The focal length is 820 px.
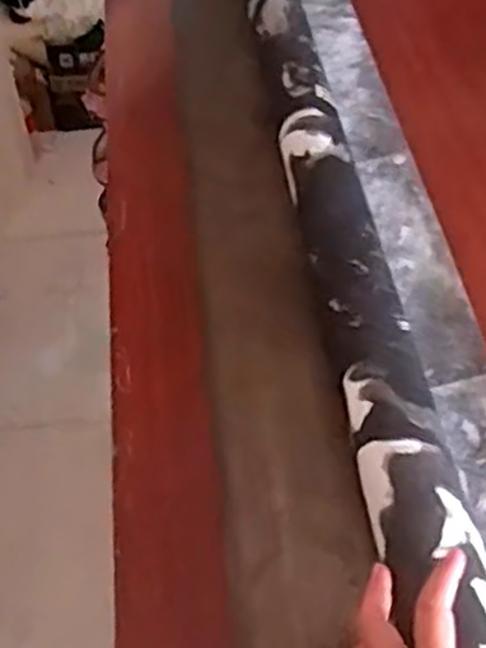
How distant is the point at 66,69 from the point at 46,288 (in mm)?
630

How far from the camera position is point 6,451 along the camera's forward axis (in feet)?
6.334

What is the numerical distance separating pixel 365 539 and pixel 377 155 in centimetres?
48.4

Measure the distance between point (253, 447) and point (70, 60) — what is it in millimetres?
1888

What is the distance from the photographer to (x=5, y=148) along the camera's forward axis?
214.6 cm

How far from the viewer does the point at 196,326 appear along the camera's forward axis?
2.671 feet

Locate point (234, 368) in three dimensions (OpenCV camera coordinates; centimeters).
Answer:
(-0.9, 4.2, 78.1)

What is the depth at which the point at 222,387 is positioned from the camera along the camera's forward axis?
0.763 m

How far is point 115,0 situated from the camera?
1.297 meters

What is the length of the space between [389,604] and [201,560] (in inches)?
6.19

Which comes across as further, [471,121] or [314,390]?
[471,121]

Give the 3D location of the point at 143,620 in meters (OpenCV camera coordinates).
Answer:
(-0.076, 0.224, 0.615)

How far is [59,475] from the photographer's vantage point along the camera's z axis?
206.6 cm

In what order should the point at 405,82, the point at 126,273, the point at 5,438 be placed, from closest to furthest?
the point at 126,273 → the point at 405,82 → the point at 5,438

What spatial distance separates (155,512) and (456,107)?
70.3 cm

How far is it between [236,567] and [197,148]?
542mm

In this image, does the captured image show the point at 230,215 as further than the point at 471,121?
No

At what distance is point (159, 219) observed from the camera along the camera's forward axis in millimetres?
913

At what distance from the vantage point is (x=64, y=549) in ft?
6.137

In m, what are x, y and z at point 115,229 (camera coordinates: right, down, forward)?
(-0.143, -0.105, 0.911)

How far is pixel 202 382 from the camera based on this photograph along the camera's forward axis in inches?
30.30

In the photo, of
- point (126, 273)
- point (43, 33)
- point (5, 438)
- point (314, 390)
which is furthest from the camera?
point (43, 33)

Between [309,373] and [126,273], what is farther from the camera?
[126,273]
